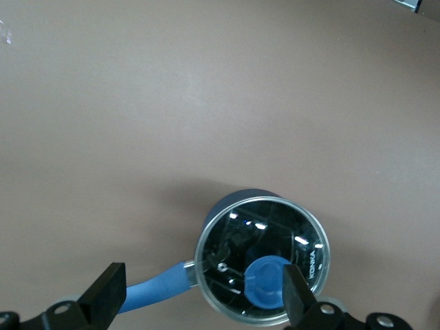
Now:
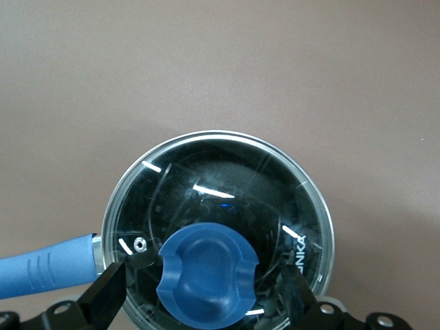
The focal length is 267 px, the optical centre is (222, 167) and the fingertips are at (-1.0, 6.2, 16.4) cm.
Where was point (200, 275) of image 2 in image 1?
[265, 281]
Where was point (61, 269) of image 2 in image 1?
[171, 285]
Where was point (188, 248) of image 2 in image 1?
[258, 269]
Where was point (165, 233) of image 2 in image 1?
[233, 257]
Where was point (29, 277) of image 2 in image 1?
[155, 293]
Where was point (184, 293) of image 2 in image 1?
[258, 291]
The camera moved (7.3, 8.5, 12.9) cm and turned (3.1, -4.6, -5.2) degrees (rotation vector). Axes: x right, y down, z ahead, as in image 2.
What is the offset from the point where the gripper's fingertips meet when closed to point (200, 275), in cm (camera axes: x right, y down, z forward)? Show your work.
In image 1: (265, 281)
Lens distortion: small
Corrected for the turn = (265, 281) rotated by (-3.1, 4.6, 5.2) degrees = (277, 305)
Parallax in x = 277 - 200 = 77 px
Pixels from centre = 277 - 222 = 55 px
Depth = (focal length · move right - pixels from centre · move ahead) / parallax = (267 · 7.3 - 55 · 12.9) / 77 = (1949.1 - 709.5) / 77 = 1239.6 / 77 = 16.1 cm
Right of the camera = (x - centre x) · depth / focal length = (200 - 222) · 16.1 / 267 = -1.3 cm
Down from the camera = (y - centre y) · depth / focal length = (275 - 167) · 16.1 / 267 = 6.5 cm
Offset = (right, down, depth) - fingertips = (-1.3, 6.5, 16.1) - (-1.0, 6.2, 16.4) = (-0.3, 0.3, -0.3) cm
Between the fingers? yes
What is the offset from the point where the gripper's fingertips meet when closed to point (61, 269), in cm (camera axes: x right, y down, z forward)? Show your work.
In image 1: (171, 285)
Lens distortion: small
Corrected for the turn = (171, 285) rotated by (-3.1, 4.6, 5.2) degrees = (181, 297)
Parallax in x = 181 - 61 = 120 px
Pixels from centre = 181 - 222 = -41 px
Depth = (focal length · move right - pixels from centre · move ahead) / parallax = (267 · 7.3 - (-41) · 12.9) / 120 = (1949.1 - (-528.9)) / 120 = 2478 / 120 = 20.6 cm
Right of the camera = (x - centre x) · depth / focal length = (61 - 222) · 20.6 / 267 = -12.4 cm
Down from the camera = (y - centre y) · depth / focal length = (269 - 167) · 20.6 / 267 = 7.9 cm
Offset = (right, down, depth) - fingertips = (-12.4, 7.9, 20.6) - (-1.0, 6.2, 16.4) = (-11.4, 1.7, 4.2) cm
Between the fingers? no
